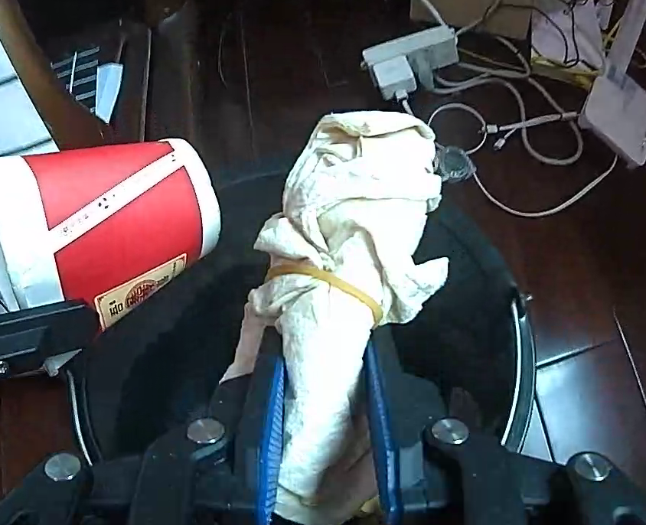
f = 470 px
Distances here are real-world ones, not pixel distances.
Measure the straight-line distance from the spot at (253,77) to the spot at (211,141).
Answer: 13.3 cm.
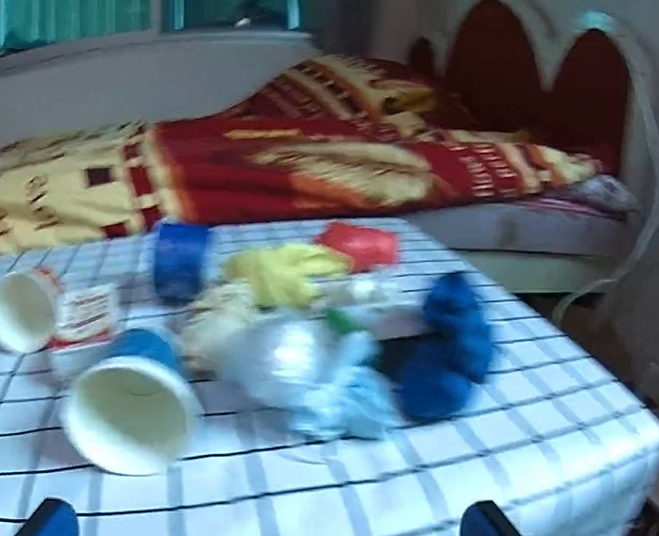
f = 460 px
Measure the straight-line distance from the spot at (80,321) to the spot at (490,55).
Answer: 164.0 cm.
